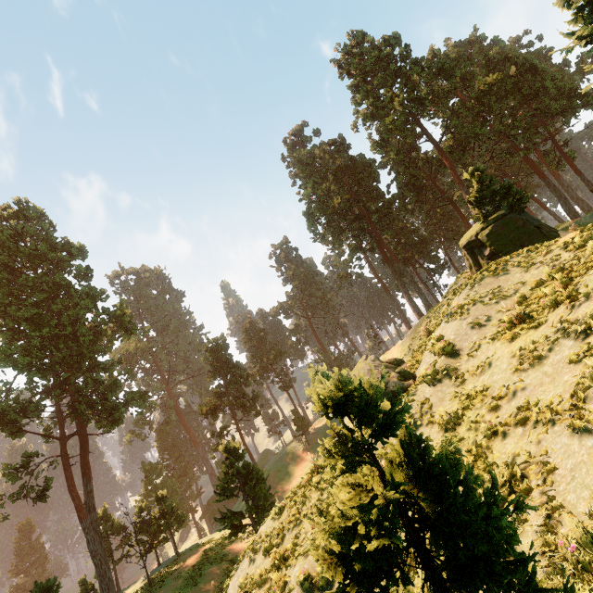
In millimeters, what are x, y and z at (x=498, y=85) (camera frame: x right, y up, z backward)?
(21219, 22195, -31219)

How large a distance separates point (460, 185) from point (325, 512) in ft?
117

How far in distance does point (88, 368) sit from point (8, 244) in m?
15.3

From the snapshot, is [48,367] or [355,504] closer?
[355,504]

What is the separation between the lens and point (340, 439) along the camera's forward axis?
2242 mm

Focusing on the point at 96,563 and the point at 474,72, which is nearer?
the point at 96,563

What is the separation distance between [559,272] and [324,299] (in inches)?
2056

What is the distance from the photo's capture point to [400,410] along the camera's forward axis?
254 centimetres

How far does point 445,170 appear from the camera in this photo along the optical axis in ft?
129

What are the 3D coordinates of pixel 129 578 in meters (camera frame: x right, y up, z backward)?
(-40.79, -68.81, -72.31)

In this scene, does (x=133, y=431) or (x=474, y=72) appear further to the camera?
(x=133, y=431)

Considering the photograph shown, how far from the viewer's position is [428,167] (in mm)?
45438

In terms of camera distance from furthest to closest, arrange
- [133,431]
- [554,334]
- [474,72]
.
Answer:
[133,431], [474,72], [554,334]

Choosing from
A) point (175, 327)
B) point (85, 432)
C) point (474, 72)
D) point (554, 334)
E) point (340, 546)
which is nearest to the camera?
point (340, 546)

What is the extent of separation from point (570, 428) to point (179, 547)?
91669mm

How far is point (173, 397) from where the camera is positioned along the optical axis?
62.7m

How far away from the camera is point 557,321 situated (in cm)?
768

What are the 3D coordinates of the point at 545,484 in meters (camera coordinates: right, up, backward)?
(4.22, -3.19, -5.04)

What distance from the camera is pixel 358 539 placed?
6.50 ft

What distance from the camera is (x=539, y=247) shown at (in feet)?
42.0

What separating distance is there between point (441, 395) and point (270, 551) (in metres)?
8.18

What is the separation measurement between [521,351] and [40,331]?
32.9 metres

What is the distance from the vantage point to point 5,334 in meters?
28.4
